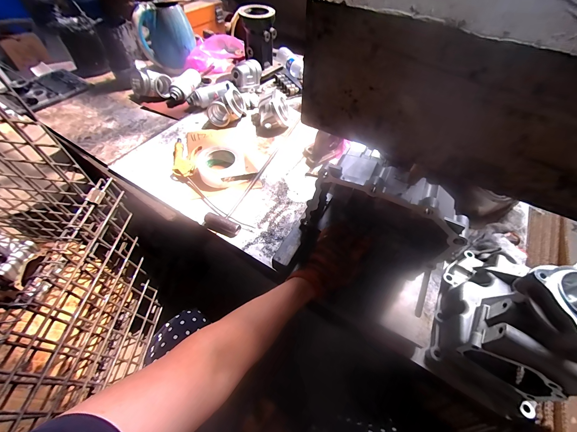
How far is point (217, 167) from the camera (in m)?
0.65
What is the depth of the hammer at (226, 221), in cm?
66.0
